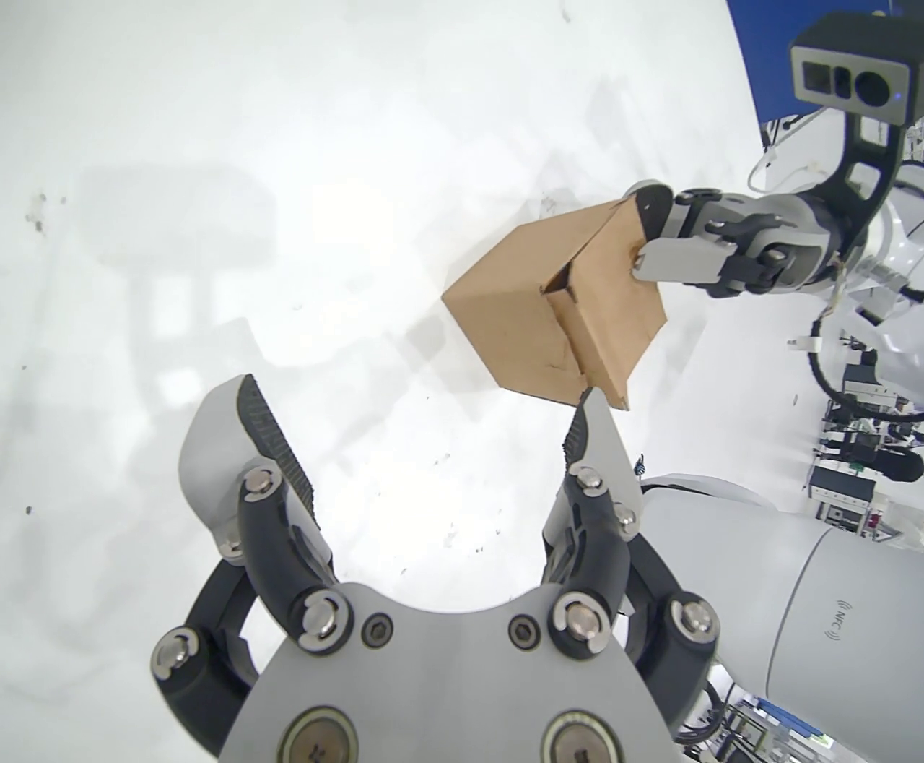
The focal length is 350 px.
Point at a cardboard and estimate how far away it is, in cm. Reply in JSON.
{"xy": [553, 308], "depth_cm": 16.0}
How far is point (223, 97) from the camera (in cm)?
13.4
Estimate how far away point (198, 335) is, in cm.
14.7
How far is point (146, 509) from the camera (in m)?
0.146
